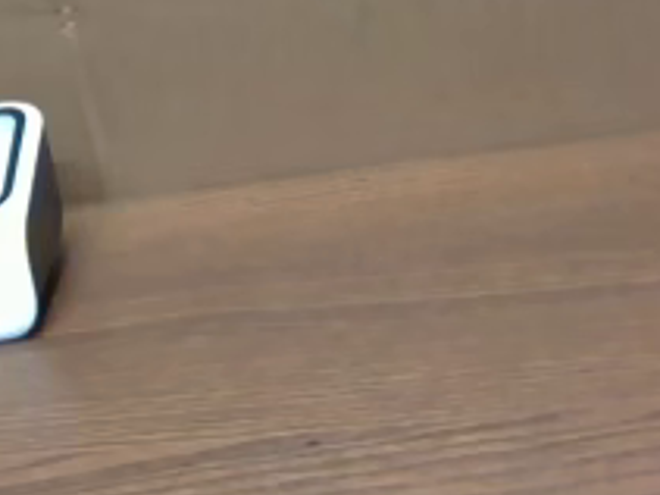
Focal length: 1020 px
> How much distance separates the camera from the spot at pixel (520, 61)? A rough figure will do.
about 24 inches
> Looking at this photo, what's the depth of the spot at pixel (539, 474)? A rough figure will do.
about 15 inches
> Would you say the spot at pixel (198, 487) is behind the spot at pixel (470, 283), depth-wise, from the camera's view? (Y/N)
N
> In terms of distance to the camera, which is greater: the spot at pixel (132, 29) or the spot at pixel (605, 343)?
the spot at pixel (132, 29)
